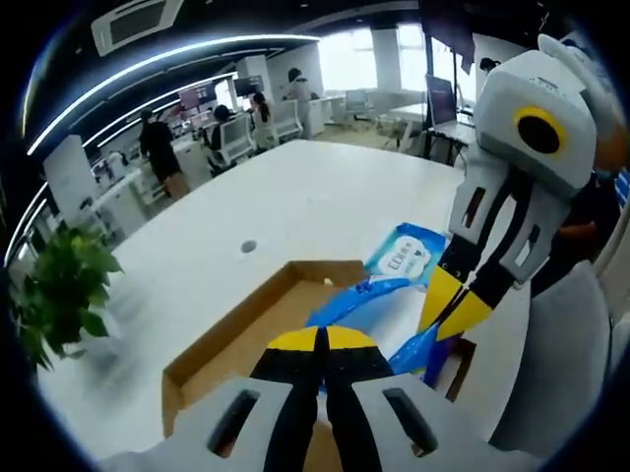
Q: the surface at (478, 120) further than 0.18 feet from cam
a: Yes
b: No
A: a
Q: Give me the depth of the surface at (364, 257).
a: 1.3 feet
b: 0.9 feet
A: a
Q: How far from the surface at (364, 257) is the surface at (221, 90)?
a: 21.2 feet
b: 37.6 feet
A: a
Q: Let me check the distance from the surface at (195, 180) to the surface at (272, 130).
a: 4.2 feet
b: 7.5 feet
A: a
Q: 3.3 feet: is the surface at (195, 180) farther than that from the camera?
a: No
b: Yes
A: b
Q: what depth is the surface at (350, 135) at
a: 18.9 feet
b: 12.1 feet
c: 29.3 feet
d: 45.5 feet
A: b
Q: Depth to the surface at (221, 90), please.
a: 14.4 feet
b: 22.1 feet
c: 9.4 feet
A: a
